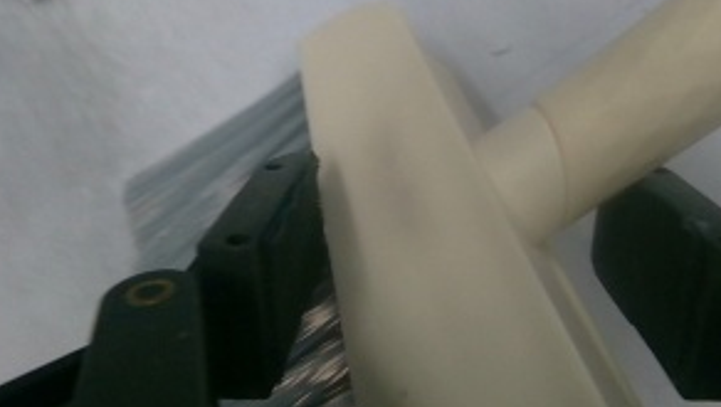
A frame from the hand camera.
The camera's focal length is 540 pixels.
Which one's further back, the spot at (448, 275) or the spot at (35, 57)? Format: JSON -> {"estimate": "spot at (35, 57)"}
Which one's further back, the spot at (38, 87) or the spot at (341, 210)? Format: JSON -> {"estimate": "spot at (38, 87)"}
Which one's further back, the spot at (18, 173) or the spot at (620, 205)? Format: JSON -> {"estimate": "spot at (18, 173)"}
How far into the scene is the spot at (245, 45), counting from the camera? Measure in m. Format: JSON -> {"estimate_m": 0.169}
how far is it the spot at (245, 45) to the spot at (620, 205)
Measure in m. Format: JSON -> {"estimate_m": 0.123}
